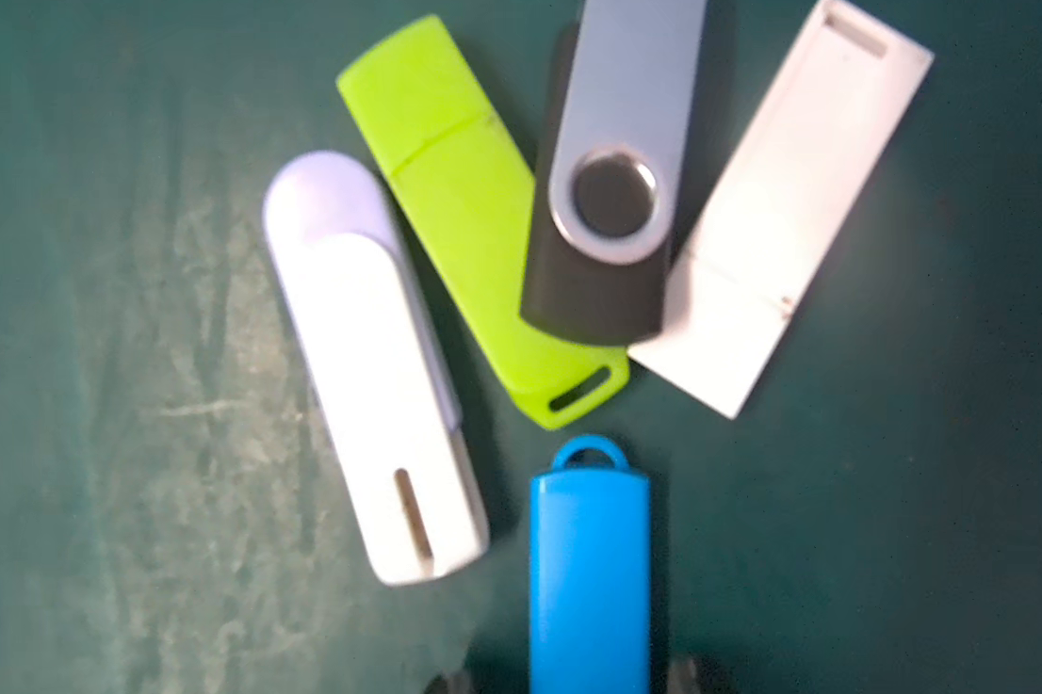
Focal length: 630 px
What length does the slim white drive seen at column 853, row 71 have (millimetres)?
56
Planning a pinch grasp: is the slim white drive seen at column 853, row 71 narrower than the 30 mm finger gap?
yes
